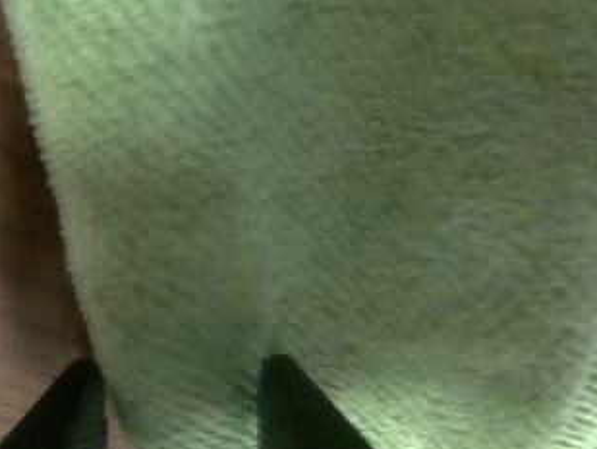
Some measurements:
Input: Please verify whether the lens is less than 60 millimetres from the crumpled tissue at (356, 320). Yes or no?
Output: Not in view
Input: is there a green cloth here
Yes or no?
Output: Yes
